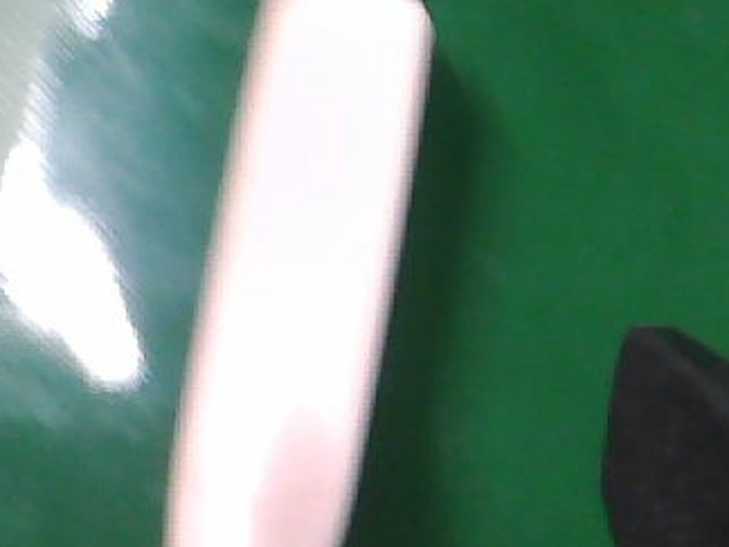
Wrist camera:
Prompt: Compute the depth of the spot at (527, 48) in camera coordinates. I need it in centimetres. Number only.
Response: 31.1

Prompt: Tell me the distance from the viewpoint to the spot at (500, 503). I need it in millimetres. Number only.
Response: 299

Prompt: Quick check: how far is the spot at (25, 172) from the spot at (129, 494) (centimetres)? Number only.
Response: 9.2

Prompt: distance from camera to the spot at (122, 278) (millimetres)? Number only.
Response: 304

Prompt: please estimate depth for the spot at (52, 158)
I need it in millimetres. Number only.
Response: 306

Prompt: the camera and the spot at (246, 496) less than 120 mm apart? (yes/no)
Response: no

